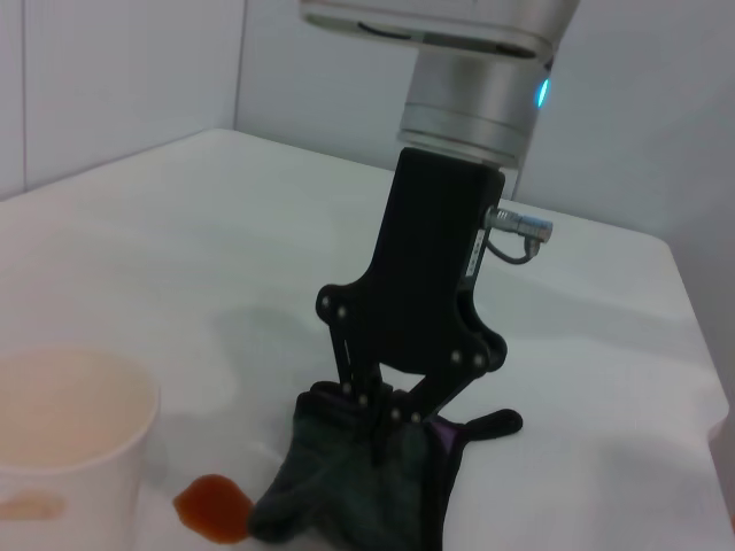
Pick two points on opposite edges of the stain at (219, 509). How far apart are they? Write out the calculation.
True span: about 3.0 cm
Edges: (195, 531), (241, 490)
Span in the image = sqrt((241 - 195)^2 + (531 - 490)^2) = 62 px
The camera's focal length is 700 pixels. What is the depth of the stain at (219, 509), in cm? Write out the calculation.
Distance from the camera = focal length * true span / span in the image = 700 * 3.0 / 62 = 33.9 cm
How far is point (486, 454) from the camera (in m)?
0.403
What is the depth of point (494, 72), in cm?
27.3
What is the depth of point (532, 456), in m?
0.409
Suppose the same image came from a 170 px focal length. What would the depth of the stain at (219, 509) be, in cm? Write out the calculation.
Distance from the camera = focal length * true span / span in the image = 170 * 3.0 / 62 = 8.2 cm
